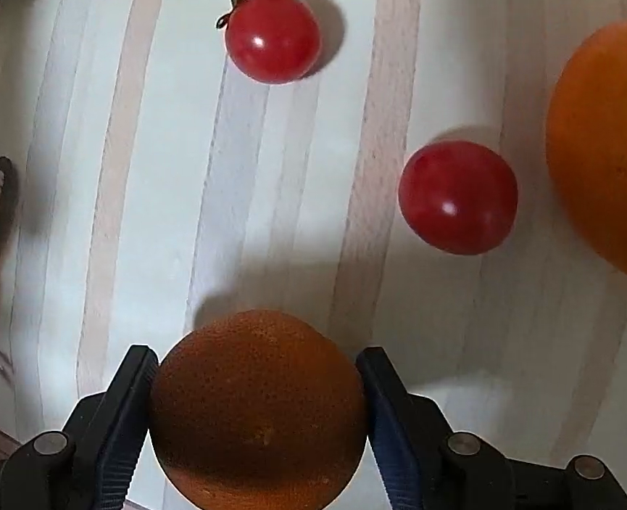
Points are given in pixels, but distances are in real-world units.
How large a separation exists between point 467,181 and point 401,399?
52mm

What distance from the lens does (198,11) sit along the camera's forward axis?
0.130m

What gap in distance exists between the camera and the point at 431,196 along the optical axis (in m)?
0.106

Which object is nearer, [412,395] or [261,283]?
[412,395]

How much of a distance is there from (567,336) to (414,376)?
5.0 centimetres

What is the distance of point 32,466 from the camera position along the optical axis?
0.060 m

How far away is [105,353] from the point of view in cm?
14.8

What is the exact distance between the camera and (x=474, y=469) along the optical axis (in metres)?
0.070

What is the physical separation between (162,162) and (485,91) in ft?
0.339

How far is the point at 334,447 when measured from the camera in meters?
0.091

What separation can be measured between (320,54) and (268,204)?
0.048 m

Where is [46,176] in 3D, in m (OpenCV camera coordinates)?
(-0.100, -0.029, 0.146)

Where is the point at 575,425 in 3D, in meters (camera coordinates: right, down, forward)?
(0.089, 0.056, 0.124)

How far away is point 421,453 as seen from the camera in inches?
3.00

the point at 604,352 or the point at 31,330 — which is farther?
the point at 31,330

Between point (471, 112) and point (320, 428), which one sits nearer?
point (320, 428)

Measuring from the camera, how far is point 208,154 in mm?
135

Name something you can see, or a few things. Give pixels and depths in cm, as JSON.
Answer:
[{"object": "striped mat", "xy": [150, 154], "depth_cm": 13.8}, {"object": "dark orange", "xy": [258, 416], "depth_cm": 8.7}]
